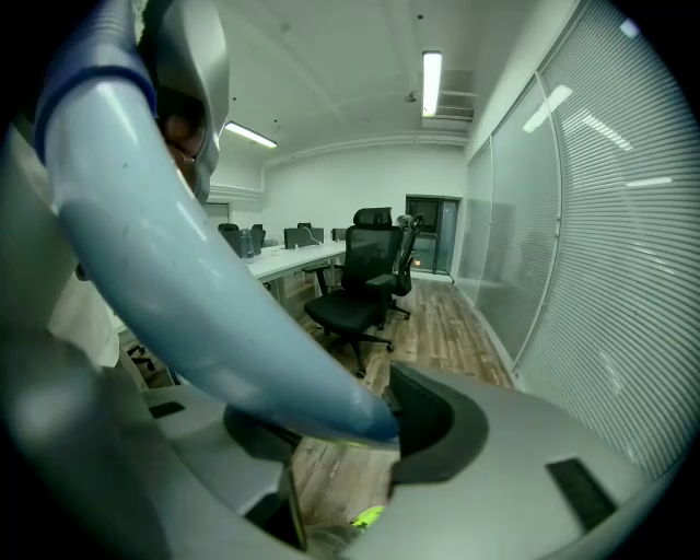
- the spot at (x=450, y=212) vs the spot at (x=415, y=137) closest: spot at (x=415, y=137)
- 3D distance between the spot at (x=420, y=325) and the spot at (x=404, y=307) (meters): 0.46
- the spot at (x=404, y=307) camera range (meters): 2.25
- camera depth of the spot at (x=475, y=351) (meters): 1.32
